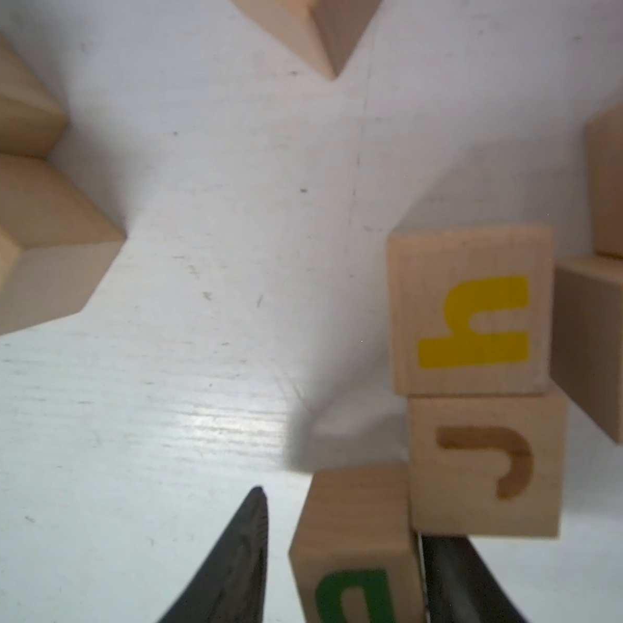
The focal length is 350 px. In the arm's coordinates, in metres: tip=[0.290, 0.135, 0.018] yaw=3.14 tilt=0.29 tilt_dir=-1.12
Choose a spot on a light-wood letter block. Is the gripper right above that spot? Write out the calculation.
Light-wood letter block: pixel (353, 550)
Going straight down, the gripper lands at: (346, 508)
Offset right in the picture ≈ 0.004 m
Offset up in the picture ≈ 0.007 m, after correcting for the viewing angle (in raw pixels, the point is below the landing spot)
Picture right, in the arm's axes = (cos(yaw), sin(yaw)) = (cos(3.14), sin(3.14)) = (-1.000, 0.002)
Picture up, in the arm's axes = (-sin(yaw), cos(yaw)) = (-0.002, -1.000)
Move = offset right · picture right + offset up · picture up = 0.004 · (-1.000, 0.002) + 0.007 · (-0.002, -1.000) = (-0.004, -0.007) m
New position = tip + move = (0.290, 0.135) + (-0.004, -0.007) = (0.286, 0.128) m
Distance to move = √((-0.004)² + (-0.007)²) = 0.008 m
Lined up (within 0.02 m)? 0.008 < 0.02, so yes
